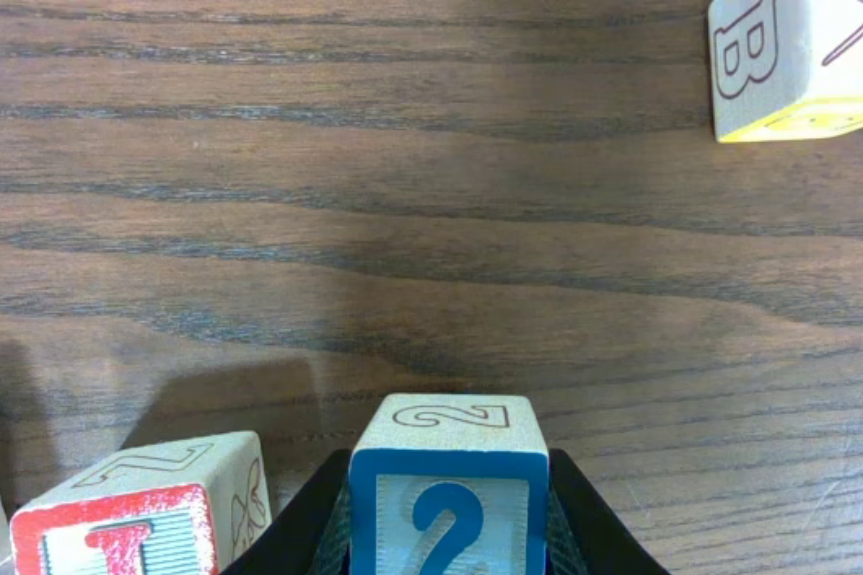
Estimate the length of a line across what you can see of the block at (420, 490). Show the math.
True size ≈ 3.0 cm
Edges: (350, 490), (547, 490)
Size in pixels = 547 − 350 = 197 px
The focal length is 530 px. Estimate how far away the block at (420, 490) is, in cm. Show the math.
Depth = focal length × true size / size in pixels = 530 × 3.0 / 197 = 8.1 cm
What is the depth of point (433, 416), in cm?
9.5
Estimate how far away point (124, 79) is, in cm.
10.9
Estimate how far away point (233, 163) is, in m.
0.111
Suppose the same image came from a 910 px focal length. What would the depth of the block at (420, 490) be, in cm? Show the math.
Depth = focal length × true size / size in pixels = 910 × 3.0 / 197 = 13.9 cm
